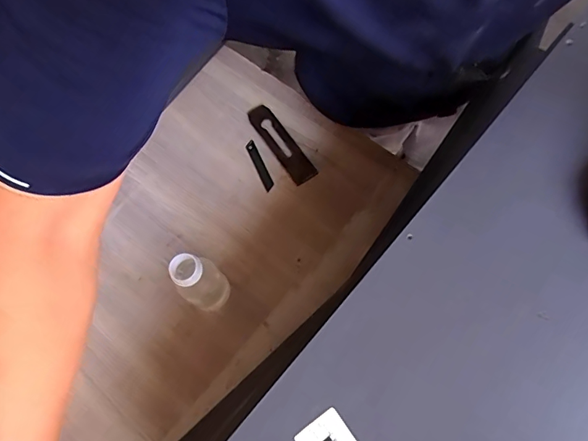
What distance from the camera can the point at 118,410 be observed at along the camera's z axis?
62.7 cm

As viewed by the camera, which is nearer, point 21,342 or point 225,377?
point 21,342

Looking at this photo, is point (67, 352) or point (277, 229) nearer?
point (67, 352)

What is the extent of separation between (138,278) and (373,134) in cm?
45.7

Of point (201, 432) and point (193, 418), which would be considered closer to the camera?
point (201, 432)

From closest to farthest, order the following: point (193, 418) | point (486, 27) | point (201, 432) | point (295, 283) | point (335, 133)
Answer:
point (486, 27)
point (201, 432)
point (193, 418)
point (295, 283)
point (335, 133)

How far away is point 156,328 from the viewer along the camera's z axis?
665 mm

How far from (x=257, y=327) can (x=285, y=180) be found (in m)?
0.245

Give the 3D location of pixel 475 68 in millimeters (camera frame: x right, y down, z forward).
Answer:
(189, -158, 466)

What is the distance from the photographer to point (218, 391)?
0.635 meters

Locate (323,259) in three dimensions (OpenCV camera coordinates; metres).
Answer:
(0.046, 0.060, 0.699)

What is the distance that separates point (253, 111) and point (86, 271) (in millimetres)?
548

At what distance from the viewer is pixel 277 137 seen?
77.3 centimetres

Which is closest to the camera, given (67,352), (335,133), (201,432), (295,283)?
(67,352)

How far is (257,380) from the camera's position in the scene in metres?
0.538

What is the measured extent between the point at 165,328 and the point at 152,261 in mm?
114

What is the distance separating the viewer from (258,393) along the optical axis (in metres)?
0.523

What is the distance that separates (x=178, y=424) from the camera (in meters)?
0.620

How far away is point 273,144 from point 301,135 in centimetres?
5.1

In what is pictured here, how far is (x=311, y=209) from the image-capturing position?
0.727 meters

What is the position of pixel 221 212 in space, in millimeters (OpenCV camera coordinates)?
(-119, -13, 734)

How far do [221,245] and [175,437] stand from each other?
278 mm

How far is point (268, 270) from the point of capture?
27.27 inches
